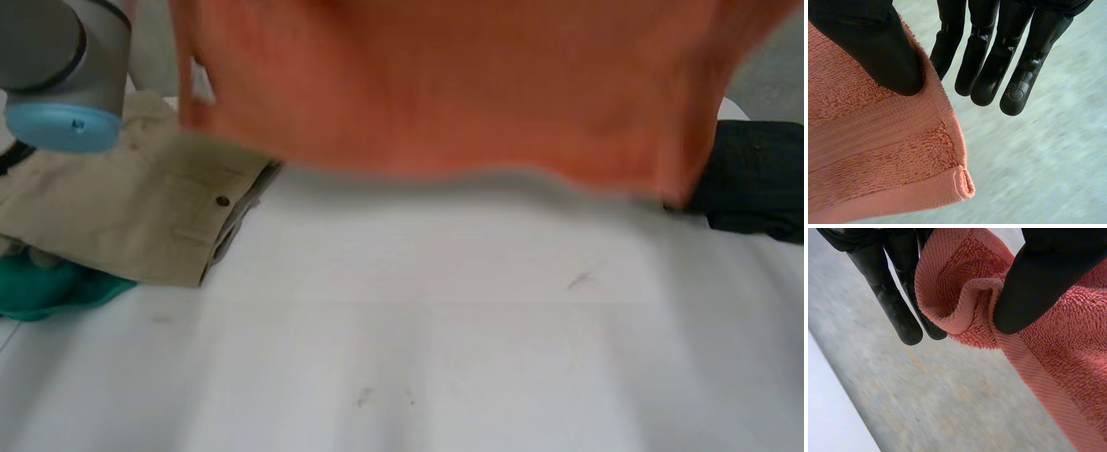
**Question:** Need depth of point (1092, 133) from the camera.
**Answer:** I'd estimate 53.9 centimeters.

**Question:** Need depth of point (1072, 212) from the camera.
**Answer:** I'd estimate 53.6 centimeters.

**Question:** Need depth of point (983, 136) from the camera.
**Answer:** I'd estimate 52.0 centimeters.

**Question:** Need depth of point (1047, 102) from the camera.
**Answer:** I'd estimate 53.3 centimeters.

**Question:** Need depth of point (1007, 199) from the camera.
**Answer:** I'd estimate 52.8 centimeters.

